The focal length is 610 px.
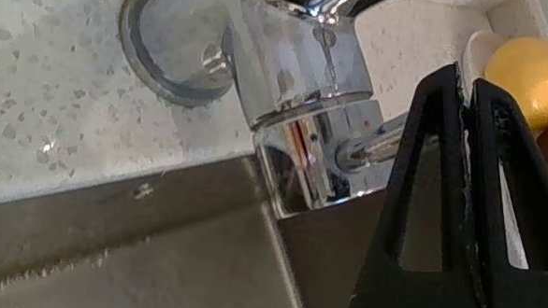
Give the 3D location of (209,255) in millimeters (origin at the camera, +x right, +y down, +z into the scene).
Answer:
(-47, 78, 497)

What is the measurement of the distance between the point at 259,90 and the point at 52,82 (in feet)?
0.228

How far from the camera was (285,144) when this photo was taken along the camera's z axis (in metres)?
0.221

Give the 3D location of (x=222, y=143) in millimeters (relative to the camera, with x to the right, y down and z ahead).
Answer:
(-21, -5, 273)

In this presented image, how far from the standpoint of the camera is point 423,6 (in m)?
0.440

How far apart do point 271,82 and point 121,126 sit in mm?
58

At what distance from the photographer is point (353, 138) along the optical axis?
21.5 centimetres

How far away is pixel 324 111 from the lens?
0.712 feet

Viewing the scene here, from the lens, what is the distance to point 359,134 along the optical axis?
0.215 m

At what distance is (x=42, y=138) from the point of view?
21.6cm

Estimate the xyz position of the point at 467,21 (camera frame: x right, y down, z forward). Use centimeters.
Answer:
(16.3, -11.3, 49.0)

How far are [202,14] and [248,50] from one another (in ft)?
0.086

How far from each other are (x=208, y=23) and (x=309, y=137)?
6.3 centimetres

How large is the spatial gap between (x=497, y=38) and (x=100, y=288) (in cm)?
36.4

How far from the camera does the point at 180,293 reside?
0.472 meters

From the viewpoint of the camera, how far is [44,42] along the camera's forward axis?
22.9 centimetres

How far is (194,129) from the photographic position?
0.264 meters
